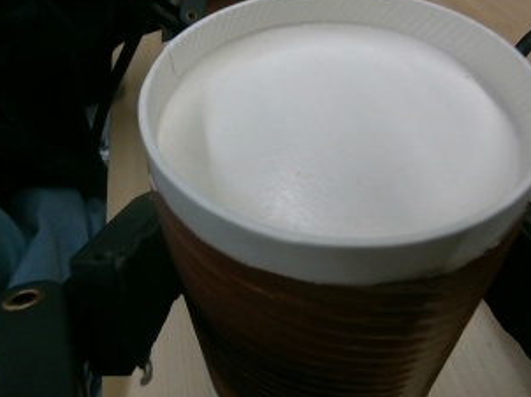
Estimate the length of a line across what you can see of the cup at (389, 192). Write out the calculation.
Real size ≈ 5.6 cm
Edges: (159, 195), (530, 191)
Size in the image = √((530 - 159)² + (195 - 191)²) = 371 px
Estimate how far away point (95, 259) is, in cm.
6.8
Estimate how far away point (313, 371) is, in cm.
6.7
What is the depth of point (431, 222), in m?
0.06
